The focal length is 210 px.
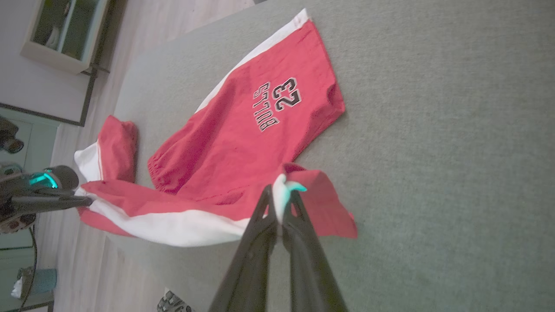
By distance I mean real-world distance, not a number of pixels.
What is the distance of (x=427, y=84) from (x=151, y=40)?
170.4 centimetres

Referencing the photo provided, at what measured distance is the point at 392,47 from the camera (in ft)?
0.639

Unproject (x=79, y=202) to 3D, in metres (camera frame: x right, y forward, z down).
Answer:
(-0.233, 0.245, 0.034)

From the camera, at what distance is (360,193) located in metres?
0.192

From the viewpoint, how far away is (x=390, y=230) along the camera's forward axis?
176 mm

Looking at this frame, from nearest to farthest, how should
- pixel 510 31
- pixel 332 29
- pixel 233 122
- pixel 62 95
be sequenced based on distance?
pixel 510 31, pixel 332 29, pixel 233 122, pixel 62 95

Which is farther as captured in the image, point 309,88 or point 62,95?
point 62,95

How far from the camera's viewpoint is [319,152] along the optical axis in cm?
21.6

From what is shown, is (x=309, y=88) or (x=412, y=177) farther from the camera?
(x=309, y=88)

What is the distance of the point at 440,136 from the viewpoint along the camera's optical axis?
0.543 ft

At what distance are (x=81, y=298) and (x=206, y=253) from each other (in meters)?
2.102

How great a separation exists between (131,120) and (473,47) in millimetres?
588

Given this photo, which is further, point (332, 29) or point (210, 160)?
point (210, 160)

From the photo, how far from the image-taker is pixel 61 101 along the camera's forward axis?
1.731 meters

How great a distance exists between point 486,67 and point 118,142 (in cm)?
53.9

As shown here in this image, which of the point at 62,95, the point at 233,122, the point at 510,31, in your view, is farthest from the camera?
the point at 62,95

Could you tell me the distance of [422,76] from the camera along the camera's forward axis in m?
0.178

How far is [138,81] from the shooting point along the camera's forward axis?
0.505m

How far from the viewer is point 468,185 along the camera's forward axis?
0.153 m

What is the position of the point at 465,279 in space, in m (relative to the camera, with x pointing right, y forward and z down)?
(0.136, 0.149, 0.077)

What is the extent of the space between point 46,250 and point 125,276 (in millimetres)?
2027

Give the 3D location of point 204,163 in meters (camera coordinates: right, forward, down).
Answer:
(-0.100, 0.290, -0.014)

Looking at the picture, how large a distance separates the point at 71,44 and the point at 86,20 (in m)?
0.232
